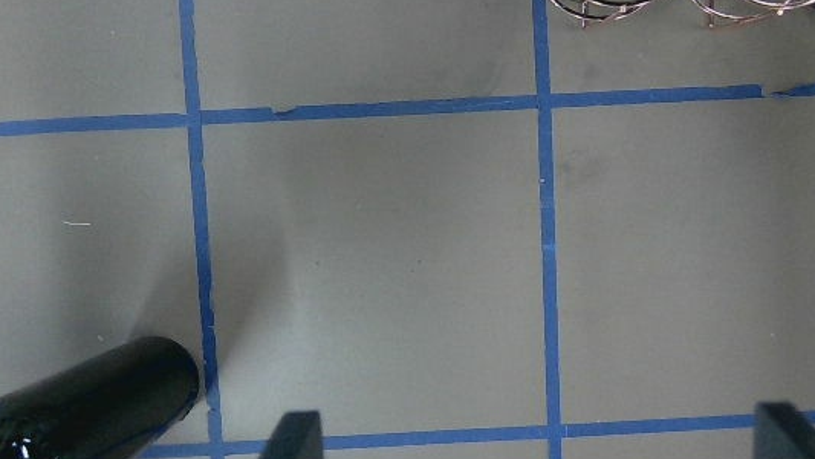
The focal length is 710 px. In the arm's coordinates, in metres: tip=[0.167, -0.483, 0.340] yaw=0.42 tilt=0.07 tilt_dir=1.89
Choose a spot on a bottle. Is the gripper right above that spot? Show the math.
Bottle: at (64, 430)
Going straight down, the gripper lands at: (496, 234)
Offset right in the image ≈ -0.223 m
Offset up in the image ≈ -0.077 m
Image right, in the arm's axes = (cos(yaw), sin(yaw)) = (cos(0.42), sin(0.42)) = (0.913, 0.408)
Image up, in the arm's axes = (-sin(yaw), cos(yaw)) = (-0.408, 0.913)
Move = offset right · image right + offset up · image up = -0.223 · (0.913, 0.408) + (-0.077) · (-0.408, 0.913) = (-0.172, -0.161) m
Goal = tip + move = (0.167, -0.483) + (-0.172, -0.161) = (-0.005, -0.644) m
Length of the move = √((-0.172)² + (-0.161)²) = 0.236 m
Lined up (within 0.02 m)? 0.236 ≥ 0.02, so no
